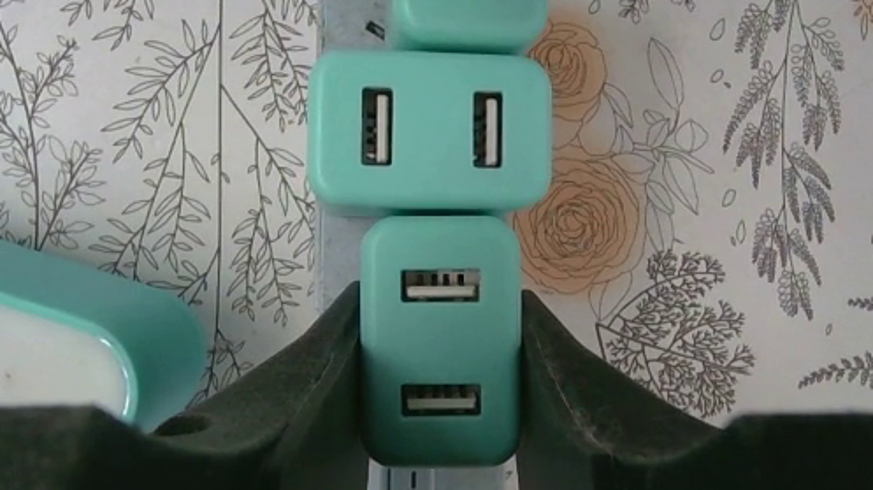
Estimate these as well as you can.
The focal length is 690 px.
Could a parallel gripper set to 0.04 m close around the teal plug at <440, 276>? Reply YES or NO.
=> YES
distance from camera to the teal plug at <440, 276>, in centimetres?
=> 11.0
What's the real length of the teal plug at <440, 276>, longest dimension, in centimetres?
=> 3.8
